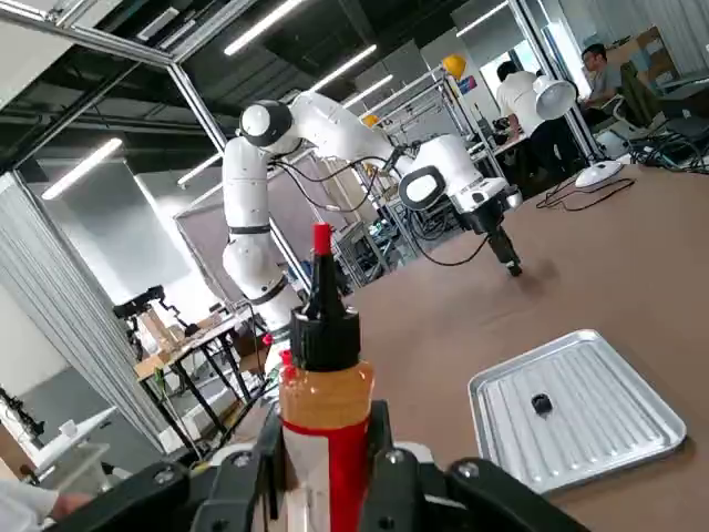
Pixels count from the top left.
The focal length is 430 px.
**Question:** how about the oil bottle @ (x=347, y=471), is it farther than 6.8 centimeters from the camera
Options: Yes | No
**Answer:** Yes

**Question:** How far is the spot at (x=587, y=442) from me, looking through this camera?
Options: 44.2 centimeters | 93.0 centimeters
**Answer:** 44.2 centimeters

**Question:** How far into the scene is the spot at (x=265, y=169), counting from the camera?
Options: 182.4 centimeters | 327.7 centimeters | 101.5 centimeters
**Answer:** 101.5 centimeters

**Question:** What distance is the spot at (x=61, y=20) from the camera at?
Options: 185.8 centimeters | 111.9 centimeters
**Answer:** 111.9 centimeters

